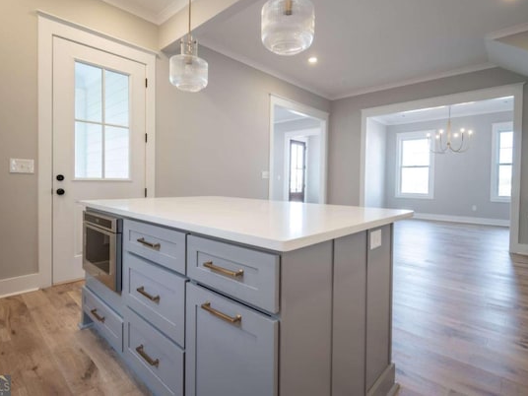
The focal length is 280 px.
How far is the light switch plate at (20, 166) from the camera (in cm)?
238.9
